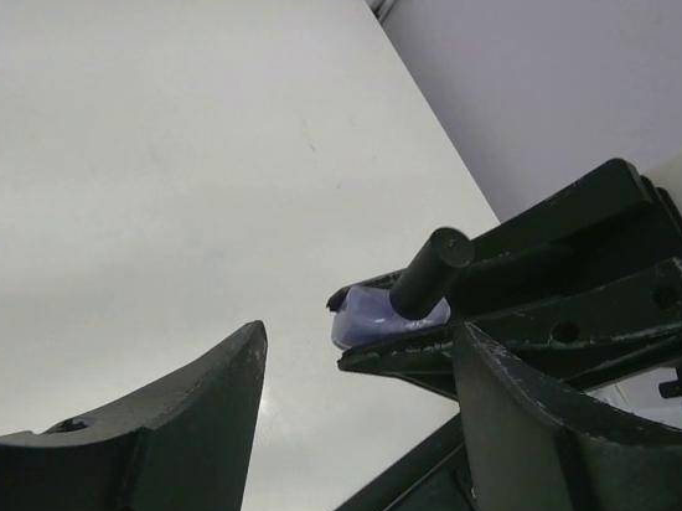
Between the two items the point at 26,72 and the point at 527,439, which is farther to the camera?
the point at 26,72

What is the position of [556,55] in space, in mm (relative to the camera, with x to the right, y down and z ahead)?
(331, -308, 740)

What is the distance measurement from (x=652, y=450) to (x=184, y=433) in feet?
0.226

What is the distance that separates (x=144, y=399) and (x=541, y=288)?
16.2cm

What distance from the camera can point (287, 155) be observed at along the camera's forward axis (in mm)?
671

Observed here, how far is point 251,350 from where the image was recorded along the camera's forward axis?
127mm

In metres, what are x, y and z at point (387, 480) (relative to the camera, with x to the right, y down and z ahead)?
(0.053, 0.255, 0.538)

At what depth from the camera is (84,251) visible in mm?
494

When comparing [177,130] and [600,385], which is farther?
[177,130]

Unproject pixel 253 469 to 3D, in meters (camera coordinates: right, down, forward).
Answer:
(-0.087, 0.212, 0.478)

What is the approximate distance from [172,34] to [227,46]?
0.074 meters

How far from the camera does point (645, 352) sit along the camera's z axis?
163mm

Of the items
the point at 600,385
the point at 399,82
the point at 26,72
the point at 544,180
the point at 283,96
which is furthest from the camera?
the point at 399,82

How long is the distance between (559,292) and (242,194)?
477 millimetres

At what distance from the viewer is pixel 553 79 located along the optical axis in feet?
2.470

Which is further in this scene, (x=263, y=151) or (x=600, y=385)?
(x=263, y=151)

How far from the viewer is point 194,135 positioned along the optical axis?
0.614 metres

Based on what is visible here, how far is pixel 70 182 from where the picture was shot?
1.696ft

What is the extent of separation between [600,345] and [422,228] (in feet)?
1.901

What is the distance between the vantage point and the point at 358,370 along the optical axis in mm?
180

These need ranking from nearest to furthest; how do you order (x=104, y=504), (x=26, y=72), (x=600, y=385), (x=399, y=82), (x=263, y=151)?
(x=104, y=504), (x=600, y=385), (x=26, y=72), (x=263, y=151), (x=399, y=82)

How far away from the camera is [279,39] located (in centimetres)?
76.0

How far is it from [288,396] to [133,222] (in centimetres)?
24.9
